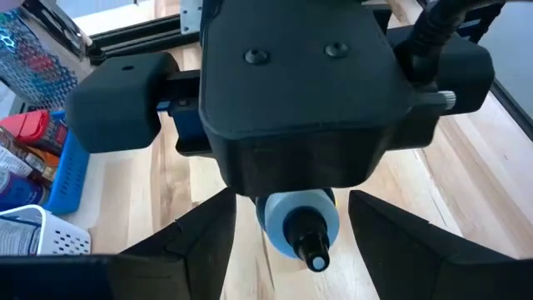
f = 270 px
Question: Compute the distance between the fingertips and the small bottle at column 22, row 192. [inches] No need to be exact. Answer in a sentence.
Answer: It's 16 inches.

